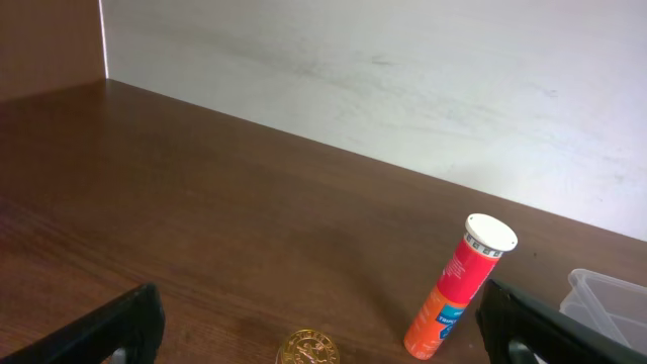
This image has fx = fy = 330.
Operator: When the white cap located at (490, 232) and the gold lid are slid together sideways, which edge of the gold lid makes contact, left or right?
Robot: right
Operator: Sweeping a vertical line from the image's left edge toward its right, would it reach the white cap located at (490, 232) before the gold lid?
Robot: no
